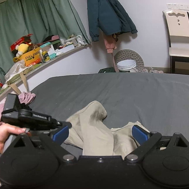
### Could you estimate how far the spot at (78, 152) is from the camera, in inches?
8.5 inches

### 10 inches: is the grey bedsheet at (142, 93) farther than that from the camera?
Yes

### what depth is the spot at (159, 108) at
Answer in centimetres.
26.4 centimetres

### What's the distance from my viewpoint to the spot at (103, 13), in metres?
0.983 metres

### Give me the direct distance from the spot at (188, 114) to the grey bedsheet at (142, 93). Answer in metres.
0.177 metres

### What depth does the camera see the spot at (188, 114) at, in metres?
0.202 metres

